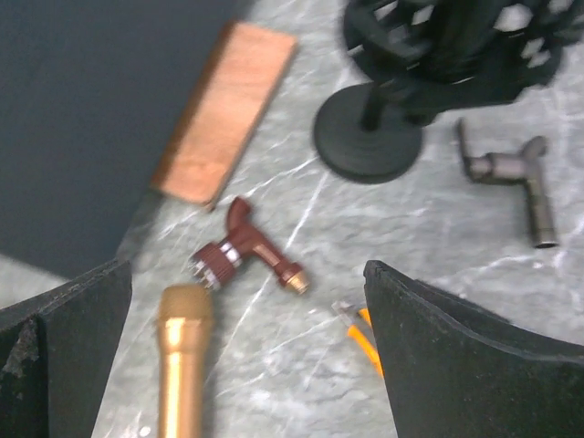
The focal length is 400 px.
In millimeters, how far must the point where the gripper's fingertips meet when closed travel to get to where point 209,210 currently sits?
243

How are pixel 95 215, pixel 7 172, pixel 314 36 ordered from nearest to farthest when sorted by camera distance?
pixel 7 172 → pixel 95 215 → pixel 314 36

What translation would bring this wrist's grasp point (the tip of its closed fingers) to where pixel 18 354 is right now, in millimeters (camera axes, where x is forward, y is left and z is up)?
(-72, 38, -10)

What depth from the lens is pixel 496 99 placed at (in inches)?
7.63

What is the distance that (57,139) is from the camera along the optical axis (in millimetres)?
288

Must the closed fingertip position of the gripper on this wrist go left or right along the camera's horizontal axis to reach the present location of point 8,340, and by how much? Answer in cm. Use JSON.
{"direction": "left", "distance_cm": 3.8}

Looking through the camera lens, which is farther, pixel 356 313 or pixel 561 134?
pixel 561 134

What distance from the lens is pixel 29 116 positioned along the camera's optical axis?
0.27m

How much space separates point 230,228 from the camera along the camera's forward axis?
36.0cm

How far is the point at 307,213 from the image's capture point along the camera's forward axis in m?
0.38

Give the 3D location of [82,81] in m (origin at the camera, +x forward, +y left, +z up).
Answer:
(0.301, 0.167, 0.109)

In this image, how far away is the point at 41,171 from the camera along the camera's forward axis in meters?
0.28

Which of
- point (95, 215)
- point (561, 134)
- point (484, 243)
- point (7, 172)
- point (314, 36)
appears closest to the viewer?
point (7, 172)

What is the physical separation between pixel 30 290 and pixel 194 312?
0.599 ft

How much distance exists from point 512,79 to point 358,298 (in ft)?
0.71

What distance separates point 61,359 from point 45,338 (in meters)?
0.01

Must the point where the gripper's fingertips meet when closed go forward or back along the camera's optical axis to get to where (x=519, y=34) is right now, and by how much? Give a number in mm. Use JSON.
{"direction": "forward", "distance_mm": 38}

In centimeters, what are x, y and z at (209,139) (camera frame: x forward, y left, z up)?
(39.9, 8.5, 8.2)

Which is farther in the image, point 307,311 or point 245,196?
point 245,196

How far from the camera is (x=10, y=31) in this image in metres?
0.25

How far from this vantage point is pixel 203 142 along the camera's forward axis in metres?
0.40

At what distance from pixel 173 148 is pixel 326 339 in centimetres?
23.7

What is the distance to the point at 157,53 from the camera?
359 millimetres

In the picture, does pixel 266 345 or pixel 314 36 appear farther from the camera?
pixel 314 36

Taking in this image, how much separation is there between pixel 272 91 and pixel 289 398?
0.30 meters

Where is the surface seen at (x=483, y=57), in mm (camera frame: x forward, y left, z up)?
(190, -89, 75)

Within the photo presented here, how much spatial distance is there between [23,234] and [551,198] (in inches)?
17.64
